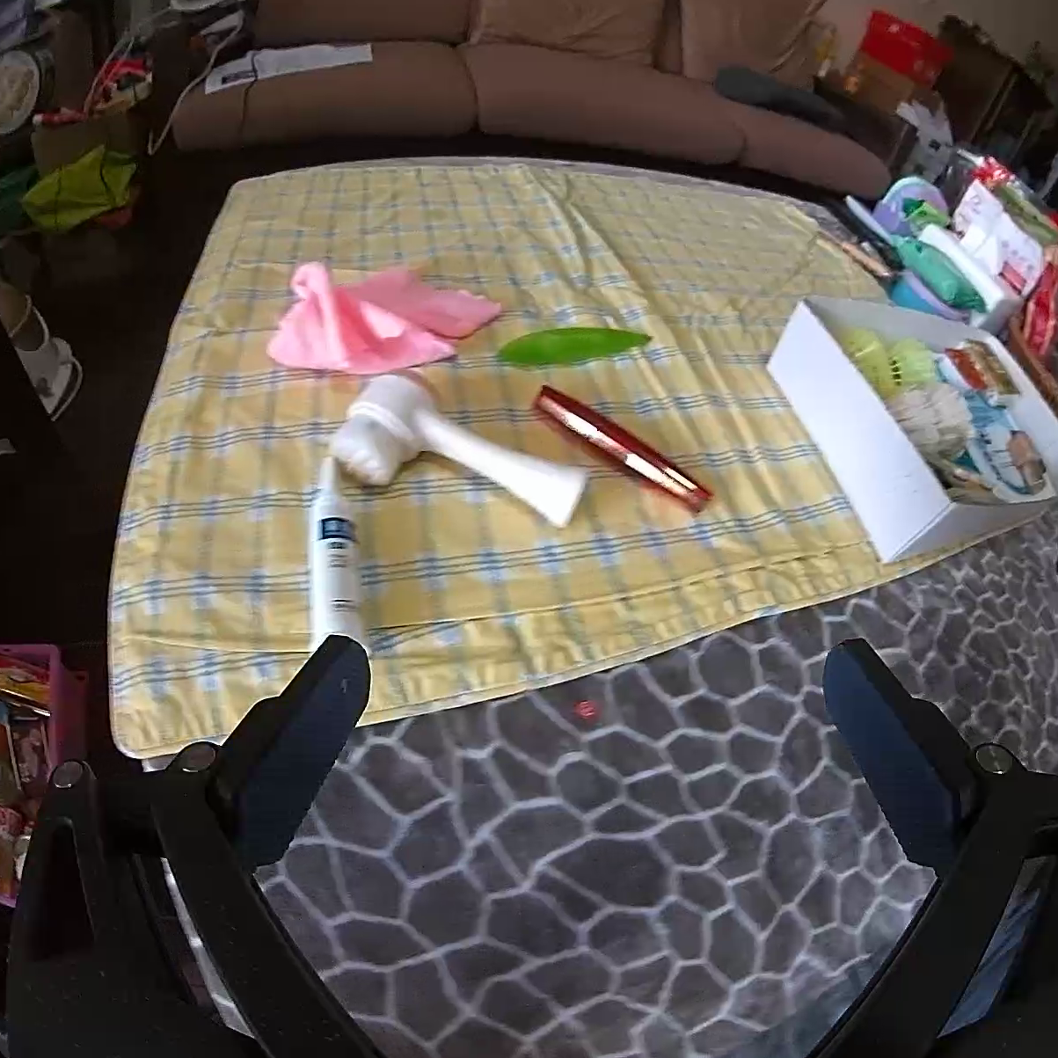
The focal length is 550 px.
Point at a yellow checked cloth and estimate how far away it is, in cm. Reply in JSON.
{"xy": [512, 555], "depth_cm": 25.8}
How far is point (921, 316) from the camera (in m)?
0.416
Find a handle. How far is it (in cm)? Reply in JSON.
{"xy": [506, 470], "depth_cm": 26.4}
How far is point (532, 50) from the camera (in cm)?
99.9
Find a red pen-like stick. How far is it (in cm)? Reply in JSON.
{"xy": [622, 448], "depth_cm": 29.9}
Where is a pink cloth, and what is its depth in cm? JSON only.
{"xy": [375, 326], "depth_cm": 28.6}
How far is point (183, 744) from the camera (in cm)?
16.2
